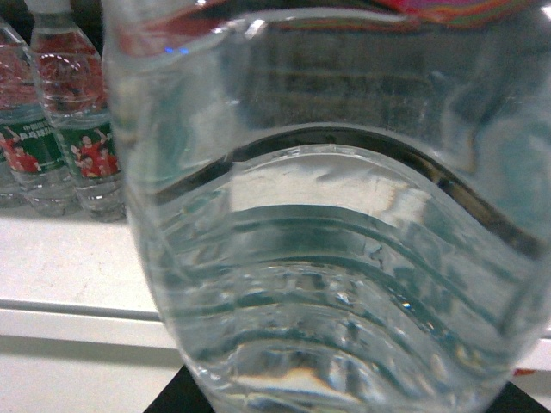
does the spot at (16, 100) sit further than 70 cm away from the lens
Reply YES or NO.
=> NO
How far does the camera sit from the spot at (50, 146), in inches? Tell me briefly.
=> The distance between the lens and the spot at (50, 146) is 13.7 in.
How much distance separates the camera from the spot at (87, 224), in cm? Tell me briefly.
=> The spot at (87, 224) appears at a camera distance of 38.7 cm.
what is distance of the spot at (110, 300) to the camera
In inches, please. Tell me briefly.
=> Relative to the camera, the spot at (110, 300) sits at a depth of 12.1 in.
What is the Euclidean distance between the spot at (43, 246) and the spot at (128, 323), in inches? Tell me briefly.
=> Between the spot at (43, 246) and the spot at (128, 323), the distance is 5.6 in.
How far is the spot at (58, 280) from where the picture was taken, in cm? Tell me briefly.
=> From where the picture was taken, the spot at (58, 280) is about 32.2 cm away.
